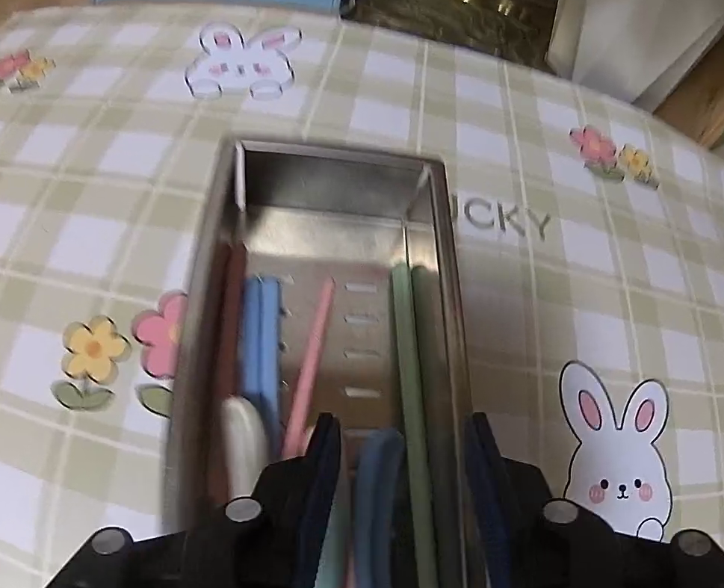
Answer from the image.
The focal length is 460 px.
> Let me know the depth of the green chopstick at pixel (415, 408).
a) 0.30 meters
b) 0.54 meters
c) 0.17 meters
c
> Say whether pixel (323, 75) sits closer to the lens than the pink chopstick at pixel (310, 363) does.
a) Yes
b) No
b
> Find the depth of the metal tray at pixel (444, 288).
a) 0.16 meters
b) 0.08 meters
a
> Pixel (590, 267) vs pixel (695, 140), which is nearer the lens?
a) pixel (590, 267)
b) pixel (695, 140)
a
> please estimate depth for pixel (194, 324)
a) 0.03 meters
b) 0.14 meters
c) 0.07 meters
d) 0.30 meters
b
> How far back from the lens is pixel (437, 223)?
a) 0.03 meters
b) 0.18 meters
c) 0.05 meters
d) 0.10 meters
b
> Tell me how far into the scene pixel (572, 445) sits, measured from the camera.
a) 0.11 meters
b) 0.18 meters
b
